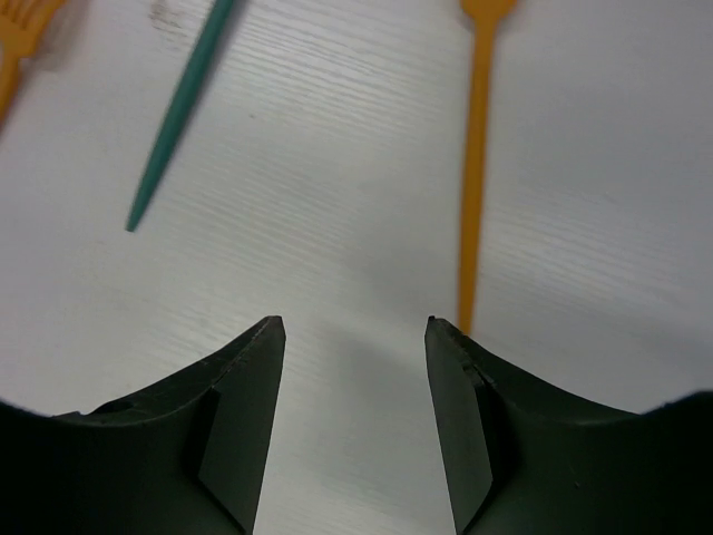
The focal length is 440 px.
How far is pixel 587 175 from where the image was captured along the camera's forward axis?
175 millimetres

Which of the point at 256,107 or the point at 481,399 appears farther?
the point at 256,107

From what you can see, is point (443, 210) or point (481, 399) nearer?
point (481, 399)

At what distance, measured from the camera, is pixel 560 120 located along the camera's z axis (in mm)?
173

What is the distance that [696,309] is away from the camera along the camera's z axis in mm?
179

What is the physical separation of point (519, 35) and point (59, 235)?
22.1 centimetres

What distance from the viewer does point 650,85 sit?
167 millimetres

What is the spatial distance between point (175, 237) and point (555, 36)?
0.18 m

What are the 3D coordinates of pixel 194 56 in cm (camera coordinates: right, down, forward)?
(-6.6, -8.8, 18.2)

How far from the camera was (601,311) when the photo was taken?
0.18 meters

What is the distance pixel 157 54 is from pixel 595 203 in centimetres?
19.4

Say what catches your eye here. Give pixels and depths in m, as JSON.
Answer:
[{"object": "teal handle", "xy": [178, 117], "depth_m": 0.188}]

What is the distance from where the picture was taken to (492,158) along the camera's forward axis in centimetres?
17.8

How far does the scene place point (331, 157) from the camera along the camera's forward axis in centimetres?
18.6

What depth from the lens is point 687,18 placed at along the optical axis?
163 mm

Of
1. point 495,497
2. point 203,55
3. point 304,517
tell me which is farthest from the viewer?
point 304,517

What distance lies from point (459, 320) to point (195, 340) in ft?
0.40

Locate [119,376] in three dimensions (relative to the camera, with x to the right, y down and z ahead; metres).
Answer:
(-0.115, 0.054, 0.214)
